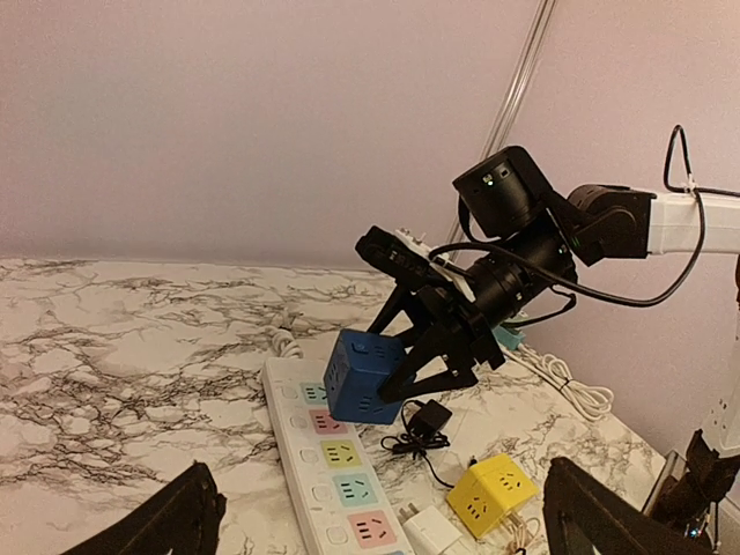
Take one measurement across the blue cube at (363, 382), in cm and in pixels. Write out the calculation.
True span ≈ 7.9 cm
Edges: (360, 422), (367, 333)
Apparent span = √((367 - 360)² + (422 - 333)²) = 89 px
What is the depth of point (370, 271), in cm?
89.9
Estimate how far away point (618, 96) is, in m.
0.670
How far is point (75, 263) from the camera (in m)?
0.482
